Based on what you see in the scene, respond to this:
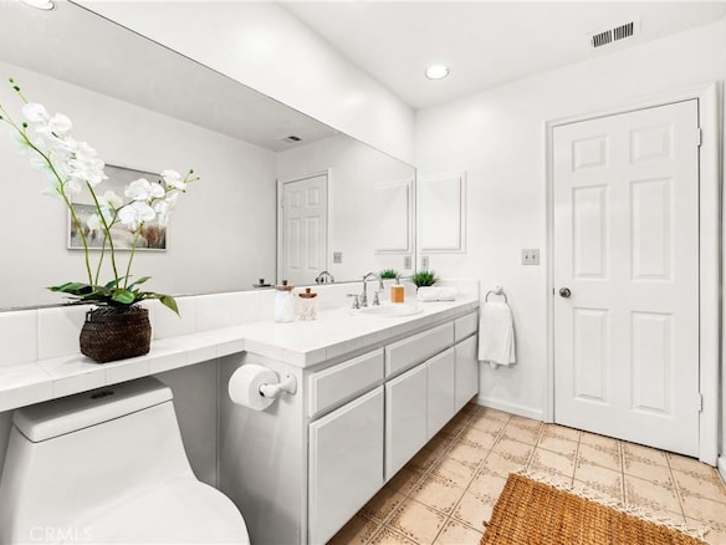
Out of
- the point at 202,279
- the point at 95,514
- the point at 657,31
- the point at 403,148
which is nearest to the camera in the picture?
the point at 95,514

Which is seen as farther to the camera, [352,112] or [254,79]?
[352,112]

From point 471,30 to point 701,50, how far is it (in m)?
1.25

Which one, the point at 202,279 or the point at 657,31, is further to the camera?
the point at 657,31

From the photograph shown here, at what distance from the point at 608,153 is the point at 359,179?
156 cm

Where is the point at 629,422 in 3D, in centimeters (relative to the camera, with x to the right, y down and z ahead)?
(163, 91, 208)

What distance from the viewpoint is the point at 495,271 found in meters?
2.51

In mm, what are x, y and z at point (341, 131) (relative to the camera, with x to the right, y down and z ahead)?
(-128, -856, 2135)

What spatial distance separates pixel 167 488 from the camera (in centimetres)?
106

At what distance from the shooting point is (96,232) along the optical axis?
117 centimetres

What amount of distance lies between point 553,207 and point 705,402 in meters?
1.36

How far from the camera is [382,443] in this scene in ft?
4.93

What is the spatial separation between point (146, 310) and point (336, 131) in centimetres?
146

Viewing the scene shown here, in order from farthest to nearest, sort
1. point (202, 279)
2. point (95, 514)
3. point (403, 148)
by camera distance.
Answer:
point (403, 148) → point (202, 279) → point (95, 514)

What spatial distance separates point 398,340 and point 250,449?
738mm

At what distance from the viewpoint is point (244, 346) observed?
132 cm

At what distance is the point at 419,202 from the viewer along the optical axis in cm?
288

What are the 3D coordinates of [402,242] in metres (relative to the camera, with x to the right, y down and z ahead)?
(0.31, -0.24, 2.75)

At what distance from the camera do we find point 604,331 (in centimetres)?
215

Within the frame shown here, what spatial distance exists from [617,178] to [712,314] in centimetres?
90

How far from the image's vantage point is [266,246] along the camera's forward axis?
5.65ft

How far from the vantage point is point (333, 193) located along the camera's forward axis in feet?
6.96

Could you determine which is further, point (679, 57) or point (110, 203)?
point (679, 57)
